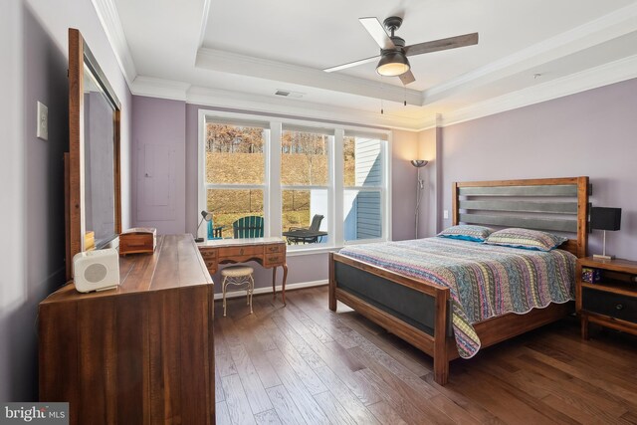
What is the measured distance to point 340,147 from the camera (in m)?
4.70

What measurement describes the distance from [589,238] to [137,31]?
184 inches

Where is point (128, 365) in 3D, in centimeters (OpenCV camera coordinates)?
(-65, 53, 109)

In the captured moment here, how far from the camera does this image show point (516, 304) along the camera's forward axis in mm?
2656

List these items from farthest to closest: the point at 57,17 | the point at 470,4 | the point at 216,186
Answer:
the point at 216,186 → the point at 470,4 → the point at 57,17

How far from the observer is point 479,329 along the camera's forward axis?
244 centimetres

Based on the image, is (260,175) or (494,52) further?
(260,175)

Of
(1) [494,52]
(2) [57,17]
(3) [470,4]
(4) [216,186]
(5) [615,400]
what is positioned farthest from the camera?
(4) [216,186]

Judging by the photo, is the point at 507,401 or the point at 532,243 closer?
the point at 507,401

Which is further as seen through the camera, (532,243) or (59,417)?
(532,243)

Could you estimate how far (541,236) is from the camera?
334 centimetres

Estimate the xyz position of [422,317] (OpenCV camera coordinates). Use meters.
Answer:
(0.79, 0.80, 2.41)

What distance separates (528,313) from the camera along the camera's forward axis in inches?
109

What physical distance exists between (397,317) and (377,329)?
46 cm

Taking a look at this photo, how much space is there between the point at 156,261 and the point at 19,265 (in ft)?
2.19

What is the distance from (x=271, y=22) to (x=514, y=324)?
331 cm

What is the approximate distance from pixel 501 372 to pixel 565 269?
58.8 inches

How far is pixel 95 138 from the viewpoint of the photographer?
5.51 ft

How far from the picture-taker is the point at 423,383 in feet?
7.19

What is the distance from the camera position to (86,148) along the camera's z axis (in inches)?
57.9

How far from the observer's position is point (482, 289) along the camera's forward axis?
2479 millimetres

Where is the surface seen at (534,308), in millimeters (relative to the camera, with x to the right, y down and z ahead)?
(1941, 857, 2836)

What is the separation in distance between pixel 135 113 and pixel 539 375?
175 inches
